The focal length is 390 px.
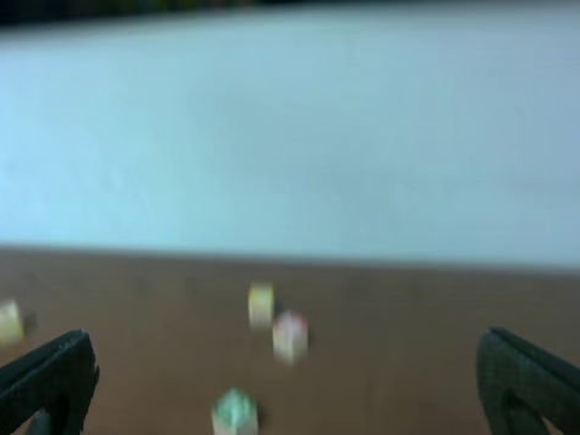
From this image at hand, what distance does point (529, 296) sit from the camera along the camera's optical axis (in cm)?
54.6

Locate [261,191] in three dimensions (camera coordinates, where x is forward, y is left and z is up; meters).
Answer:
(0.646, 0.047, 0.043)

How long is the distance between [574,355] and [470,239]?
213 mm

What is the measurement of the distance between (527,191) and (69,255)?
2.510ft

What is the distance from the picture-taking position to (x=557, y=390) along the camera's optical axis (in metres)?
0.067

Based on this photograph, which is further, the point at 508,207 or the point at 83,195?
the point at 83,195

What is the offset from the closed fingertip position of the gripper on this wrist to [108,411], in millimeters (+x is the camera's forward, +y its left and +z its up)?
(294, 181, -161)

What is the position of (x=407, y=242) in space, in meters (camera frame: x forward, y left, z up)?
(0.634, -0.188, -0.040)

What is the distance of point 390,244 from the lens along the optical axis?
0.641 metres

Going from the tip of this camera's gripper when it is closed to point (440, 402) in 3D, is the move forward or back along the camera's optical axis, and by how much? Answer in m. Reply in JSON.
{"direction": "forward", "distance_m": 0.295}

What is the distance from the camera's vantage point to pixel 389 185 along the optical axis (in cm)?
60.8

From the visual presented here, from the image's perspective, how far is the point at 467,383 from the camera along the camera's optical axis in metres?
0.411

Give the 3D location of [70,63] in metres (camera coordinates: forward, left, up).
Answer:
(0.627, 0.359, 0.253)

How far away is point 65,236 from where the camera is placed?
0.748m

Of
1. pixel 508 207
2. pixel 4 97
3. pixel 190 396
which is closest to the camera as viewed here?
pixel 190 396

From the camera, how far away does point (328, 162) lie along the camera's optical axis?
61.2 cm

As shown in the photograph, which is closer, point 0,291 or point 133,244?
point 0,291

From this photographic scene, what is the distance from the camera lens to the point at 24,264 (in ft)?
2.218

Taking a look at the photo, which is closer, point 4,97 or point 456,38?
point 456,38

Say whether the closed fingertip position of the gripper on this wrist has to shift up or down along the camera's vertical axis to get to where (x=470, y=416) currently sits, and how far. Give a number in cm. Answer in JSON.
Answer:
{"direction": "down", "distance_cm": 15.4}

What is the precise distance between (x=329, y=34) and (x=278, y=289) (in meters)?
0.372

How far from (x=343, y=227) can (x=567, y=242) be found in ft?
1.086

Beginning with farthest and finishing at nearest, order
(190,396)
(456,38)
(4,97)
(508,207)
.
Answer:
(4,97)
(508,207)
(456,38)
(190,396)

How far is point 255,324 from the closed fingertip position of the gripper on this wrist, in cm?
42.9

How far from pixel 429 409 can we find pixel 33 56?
2.512 ft

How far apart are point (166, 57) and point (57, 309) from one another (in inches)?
16.06

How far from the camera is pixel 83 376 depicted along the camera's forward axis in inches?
3.63
